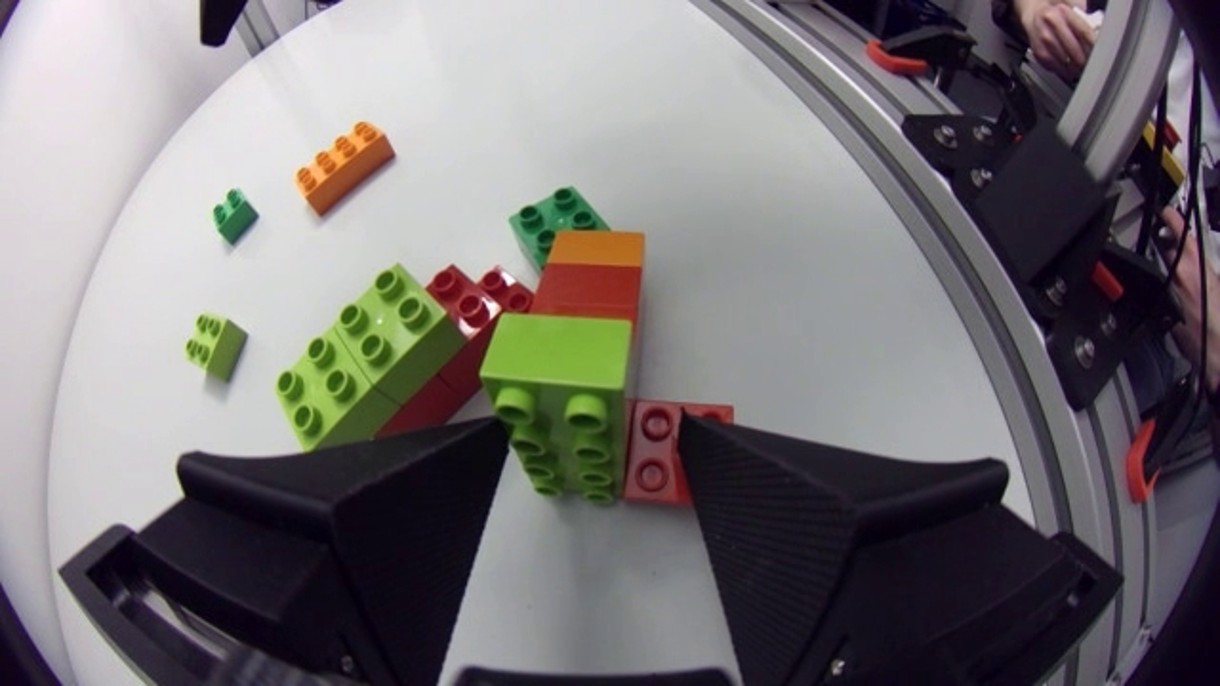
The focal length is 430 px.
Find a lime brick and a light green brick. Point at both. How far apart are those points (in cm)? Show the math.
Lime brick: pixel (557, 363), depth ≈ 10.3 cm
Light green brick: pixel (336, 410), depth ≈ 10.9 cm
Gap in the image plane ≈ 6.9 cm
Depth gap = 10.9 - 10.3 = 0.6 cm
Straight-line distance = sqrt(gap in the image plane^2 + depth gap^2) = sqrt(6.9^2 + 0.6^2) = 6.9 cm
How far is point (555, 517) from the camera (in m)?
0.133
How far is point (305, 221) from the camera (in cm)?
22.7
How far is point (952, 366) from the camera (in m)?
0.137
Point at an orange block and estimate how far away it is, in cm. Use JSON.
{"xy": [340, 168], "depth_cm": 21.9}
